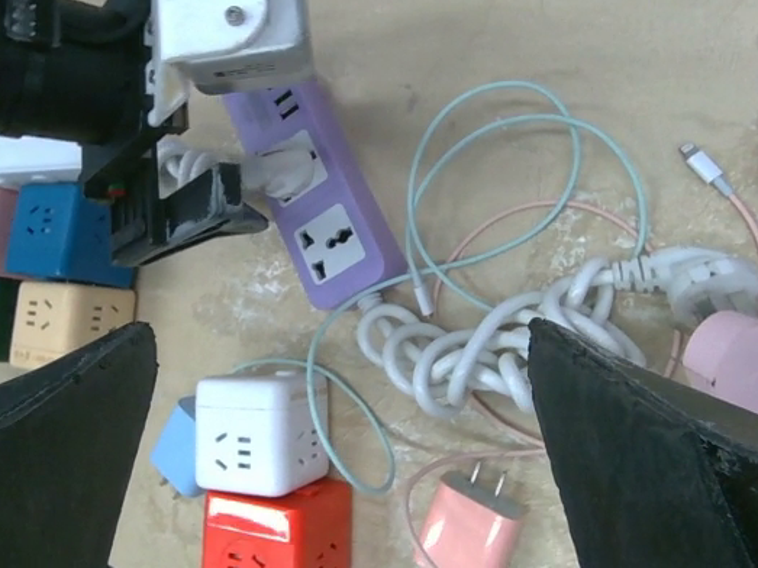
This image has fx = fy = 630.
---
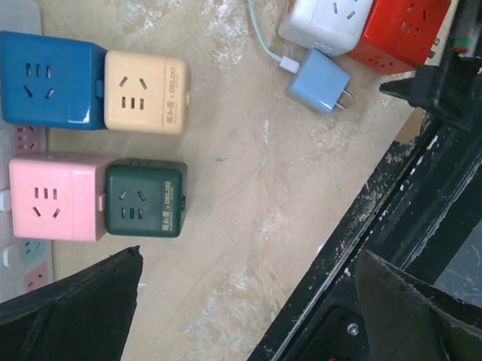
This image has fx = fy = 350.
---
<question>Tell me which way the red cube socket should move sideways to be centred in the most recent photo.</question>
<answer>Left.</answer>
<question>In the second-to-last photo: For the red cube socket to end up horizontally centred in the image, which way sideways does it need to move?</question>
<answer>Right.</answer>
